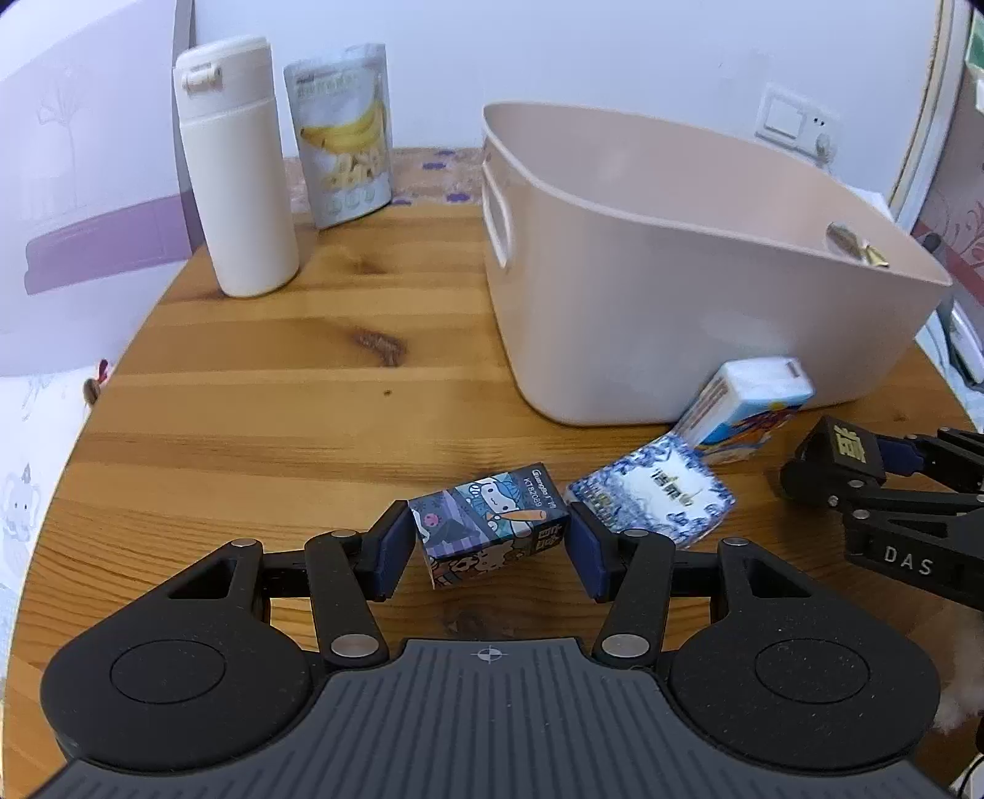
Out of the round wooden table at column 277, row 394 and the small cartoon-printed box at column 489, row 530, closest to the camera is the small cartoon-printed box.
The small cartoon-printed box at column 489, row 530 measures 29 mm across.
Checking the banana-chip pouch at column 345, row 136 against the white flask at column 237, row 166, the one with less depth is the white flask.
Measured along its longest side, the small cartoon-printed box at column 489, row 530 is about 46 mm.
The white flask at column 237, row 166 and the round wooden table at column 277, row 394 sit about 142 mm from each other.
